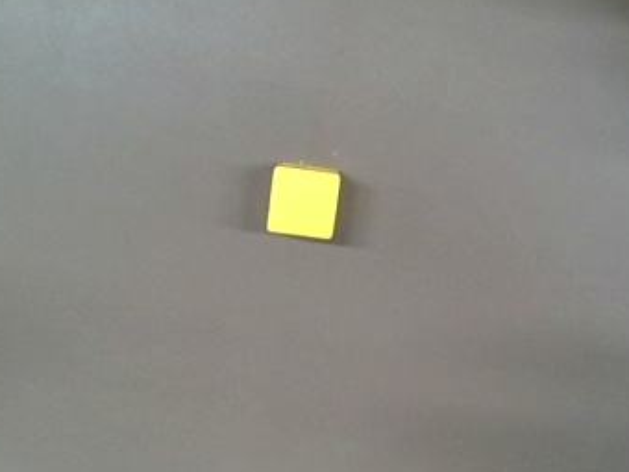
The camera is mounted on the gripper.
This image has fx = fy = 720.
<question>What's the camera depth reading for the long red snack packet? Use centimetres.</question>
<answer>Not in this picture</answer>
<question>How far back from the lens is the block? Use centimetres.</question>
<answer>53.5 centimeters</answer>
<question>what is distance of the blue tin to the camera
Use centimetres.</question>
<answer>Not in frame</answer>
